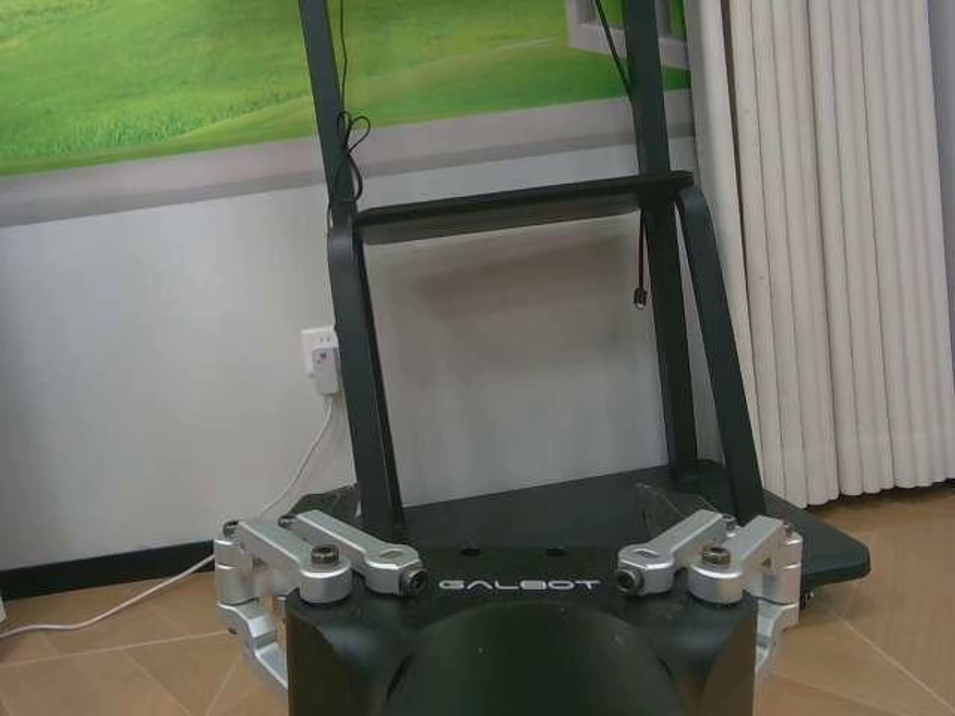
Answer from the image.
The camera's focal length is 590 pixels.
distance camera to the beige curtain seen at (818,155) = 94 cm
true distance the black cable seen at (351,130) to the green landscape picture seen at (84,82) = 47 cm
